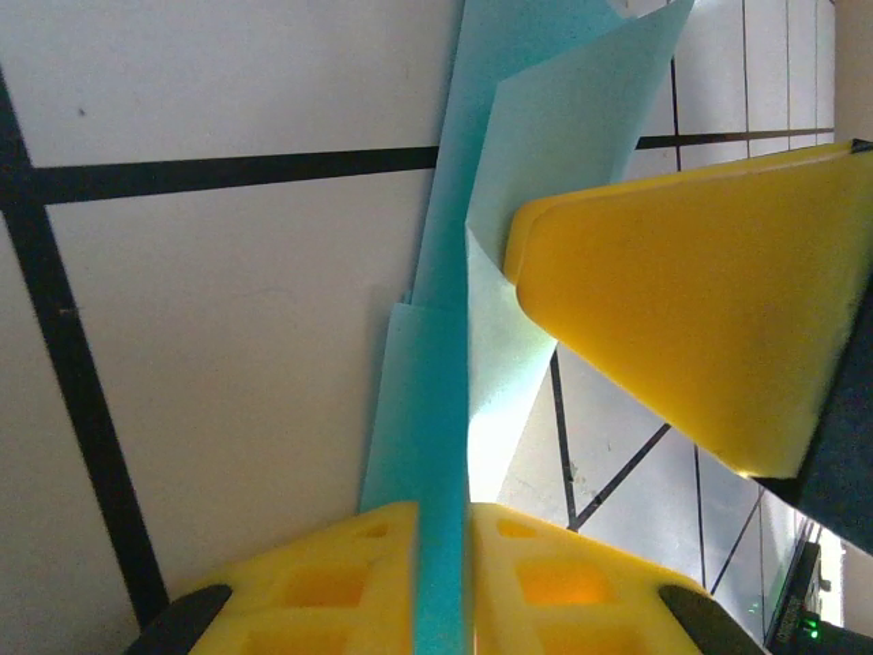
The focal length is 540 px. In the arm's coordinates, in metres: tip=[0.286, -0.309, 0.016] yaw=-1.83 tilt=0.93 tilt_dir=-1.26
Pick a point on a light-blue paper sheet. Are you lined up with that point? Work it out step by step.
Light-blue paper sheet: at (555, 78)
Spot straight below the gripper: (402, 513)
Error right in the picture ~ 0.021 m
Error up in the picture ~ 0.082 m
Picture right, in the arm's axes = (cos(yaw), sin(yaw)) = (cos(-1.83), sin(-1.83)) = (-0.256, -0.967)
Picture up, in the arm's axes = (-sin(yaw), cos(yaw)) = (0.967, -0.256)
Move = error right * picture right + error up * picture up = 0.021 * (-0.256, -0.967) + 0.082 * (0.967, -0.256) = (0.074, -0.041) m
Goal = tip + move = (0.286, -0.309) + (0.074, -0.041) = (0.360, -0.350) m
Distance to move = sqrt(0.074**2 + (-0.041)**2) = 0.085 m
Lined up (within 0.02 m)? 0.085 >= 0.02, so no
